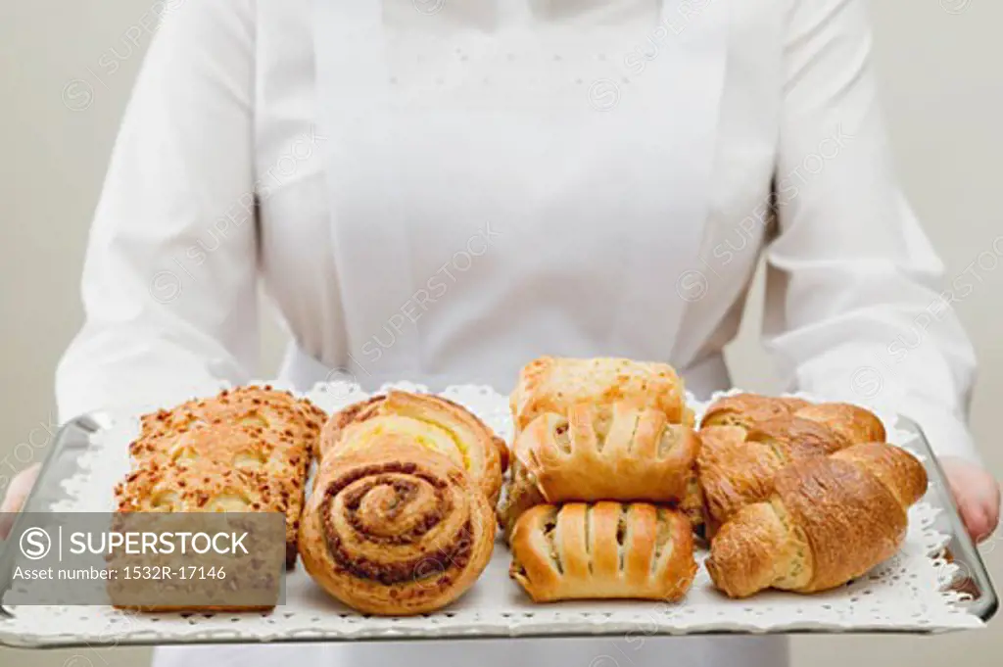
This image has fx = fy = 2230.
(1) Guess how far the scored pastry top at (608, 454) is from the lens.
A. 118 cm
B. 38 cm
C. 67 cm
Solution: A
(2) Say the depth of the cinnamon swirl pastry at (395, 529).
A. 206 cm
B. 114 cm
Solution: B
(3) Depth order question: does the spot at (608, 110) come after the spot at (358, 491) going away from the camera?
A. No
B. Yes
Solution: B
(4) Please identify which of the braided pastry at (821, 523) and the spot at (925, 267) is nearest the camera.
A. the spot at (925, 267)
B. the braided pastry at (821, 523)
Solution: B
(5) Distance between the spot at (358, 491) and the scored pastry top at (608, 454) please
A. 13 cm
B. 8 cm
C. 5 cm
D. 3 cm
Solution: A
(6) What's the camera's distance to the spot at (349, 56)?
A. 152 cm
B. 231 cm
C. 535 cm
D. 352 cm
Solution: A
(7) Report the point-to-point distance between the cinnamon swirl pastry at (395, 529) and the spot at (349, 56).
A. 48 cm
B. 68 cm
Solution: A
(8) Next, the distance between the braided pastry at (821, 523) and the spot at (925, 267).
A. 78 cm
B. 42 cm
Solution: B
